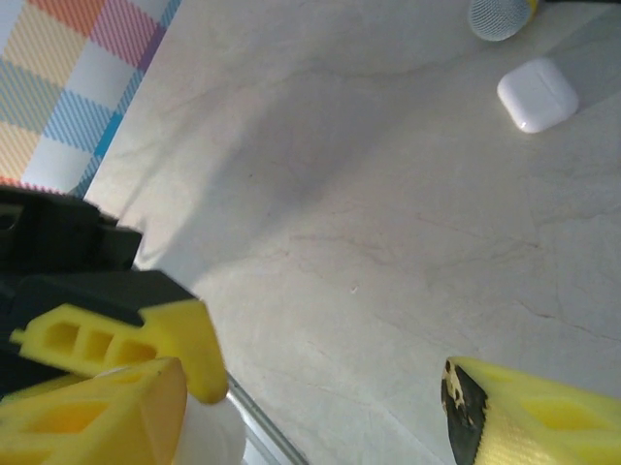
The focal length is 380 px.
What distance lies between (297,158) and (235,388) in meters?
0.269

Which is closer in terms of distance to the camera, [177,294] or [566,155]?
[177,294]

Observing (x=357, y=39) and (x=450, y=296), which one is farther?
(x=357, y=39)

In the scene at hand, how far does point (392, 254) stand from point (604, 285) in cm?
16.1

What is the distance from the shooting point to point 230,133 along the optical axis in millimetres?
501

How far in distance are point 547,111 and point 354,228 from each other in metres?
0.189

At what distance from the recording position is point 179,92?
57.3 cm

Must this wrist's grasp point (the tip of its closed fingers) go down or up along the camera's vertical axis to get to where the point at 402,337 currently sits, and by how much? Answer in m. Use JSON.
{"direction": "down", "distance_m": 0.058}

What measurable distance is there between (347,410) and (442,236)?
18.2 cm

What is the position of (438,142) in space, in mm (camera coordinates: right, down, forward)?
(124, -85, 356)

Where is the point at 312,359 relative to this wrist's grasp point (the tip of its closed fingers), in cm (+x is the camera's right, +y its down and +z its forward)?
(0.5, 9.1, 28.8)

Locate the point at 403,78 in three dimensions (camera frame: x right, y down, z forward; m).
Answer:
(0.099, -0.158, 0.386)

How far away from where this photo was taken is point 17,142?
60.2cm

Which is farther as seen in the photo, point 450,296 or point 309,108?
point 309,108

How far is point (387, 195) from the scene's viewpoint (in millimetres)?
373

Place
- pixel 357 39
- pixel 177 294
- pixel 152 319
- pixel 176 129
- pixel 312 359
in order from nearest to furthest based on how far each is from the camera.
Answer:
pixel 152 319 < pixel 177 294 < pixel 312 359 < pixel 357 39 < pixel 176 129

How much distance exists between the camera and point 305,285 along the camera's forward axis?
1.316 ft

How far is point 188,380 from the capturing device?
117 mm

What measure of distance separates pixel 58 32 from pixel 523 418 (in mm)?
734

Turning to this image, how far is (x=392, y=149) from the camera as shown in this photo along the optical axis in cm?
37.8

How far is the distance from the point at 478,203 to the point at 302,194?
0.598ft

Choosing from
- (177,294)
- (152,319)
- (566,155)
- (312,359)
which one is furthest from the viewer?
(312,359)

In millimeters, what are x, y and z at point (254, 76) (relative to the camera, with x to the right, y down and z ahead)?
(-67, -207, 497)

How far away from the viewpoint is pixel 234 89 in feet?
1.682

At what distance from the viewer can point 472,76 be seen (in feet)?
1.149

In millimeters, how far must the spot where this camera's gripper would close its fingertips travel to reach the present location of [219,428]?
43

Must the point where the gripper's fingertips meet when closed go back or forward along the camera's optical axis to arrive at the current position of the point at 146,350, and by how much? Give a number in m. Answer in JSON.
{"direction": "forward", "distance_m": 0.028}
